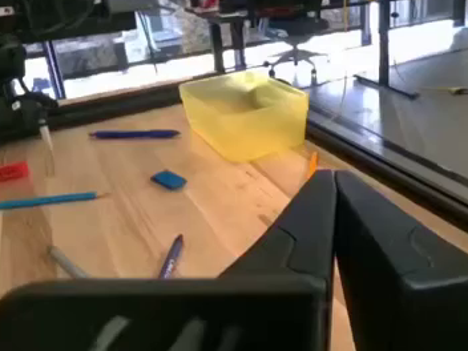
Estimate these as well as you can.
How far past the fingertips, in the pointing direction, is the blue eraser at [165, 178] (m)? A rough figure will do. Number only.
0.35
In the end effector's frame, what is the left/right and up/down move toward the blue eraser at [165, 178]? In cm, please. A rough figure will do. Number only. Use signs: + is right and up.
(-17, -19)
